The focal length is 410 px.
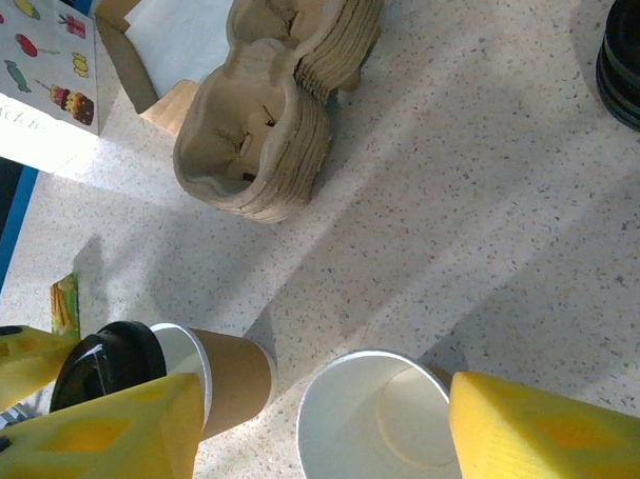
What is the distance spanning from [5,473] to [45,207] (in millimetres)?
627

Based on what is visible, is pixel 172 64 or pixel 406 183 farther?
pixel 172 64

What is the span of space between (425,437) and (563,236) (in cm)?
15.5

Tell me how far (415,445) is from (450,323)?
8.3 centimetres

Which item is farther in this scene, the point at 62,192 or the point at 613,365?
the point at 62,192

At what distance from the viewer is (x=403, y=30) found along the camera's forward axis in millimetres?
340

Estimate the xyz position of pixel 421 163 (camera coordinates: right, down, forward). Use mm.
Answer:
(76, -57, 309)

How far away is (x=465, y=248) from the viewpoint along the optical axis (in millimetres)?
280

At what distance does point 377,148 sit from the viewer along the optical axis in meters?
0.329

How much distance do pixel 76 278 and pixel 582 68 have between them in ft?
1.803

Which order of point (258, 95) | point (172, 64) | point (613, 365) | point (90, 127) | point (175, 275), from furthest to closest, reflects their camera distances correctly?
point (90, 127)
point (172, 64)
point (175, 275)
point (258, 95)
point (613, 365)

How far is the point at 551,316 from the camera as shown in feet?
0.810

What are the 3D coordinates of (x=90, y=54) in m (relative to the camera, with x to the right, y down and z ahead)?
(-0.330, -0.266, 0.587)

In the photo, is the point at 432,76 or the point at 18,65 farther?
the point at 18,65

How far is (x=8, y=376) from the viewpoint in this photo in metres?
0.245

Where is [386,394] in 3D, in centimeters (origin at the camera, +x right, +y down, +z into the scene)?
(4.6, 10.7, 28.3)

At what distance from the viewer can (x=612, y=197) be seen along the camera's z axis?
0.244m

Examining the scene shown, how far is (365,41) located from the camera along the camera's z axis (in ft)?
0.978

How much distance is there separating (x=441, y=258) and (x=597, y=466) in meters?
0.235

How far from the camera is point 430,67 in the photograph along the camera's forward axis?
32.0cm

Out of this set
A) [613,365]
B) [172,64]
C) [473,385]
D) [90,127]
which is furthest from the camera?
[90,127]

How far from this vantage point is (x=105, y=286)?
1.544 ft

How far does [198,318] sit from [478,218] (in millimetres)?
263
